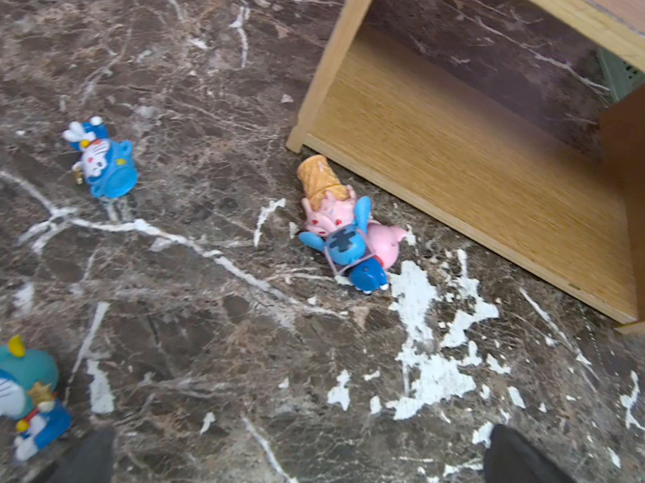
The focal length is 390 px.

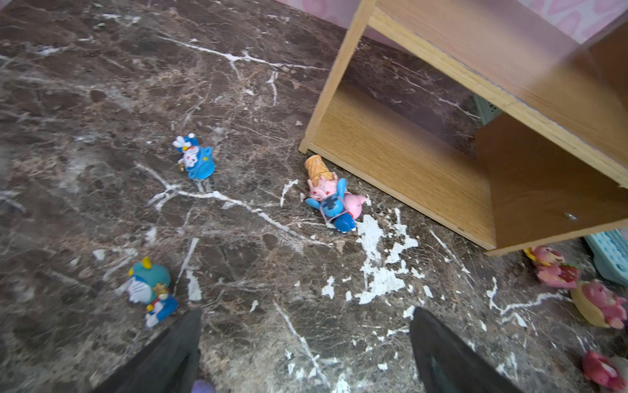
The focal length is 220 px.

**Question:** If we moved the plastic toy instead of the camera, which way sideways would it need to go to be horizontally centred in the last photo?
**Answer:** right

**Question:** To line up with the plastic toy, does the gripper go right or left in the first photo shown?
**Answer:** left

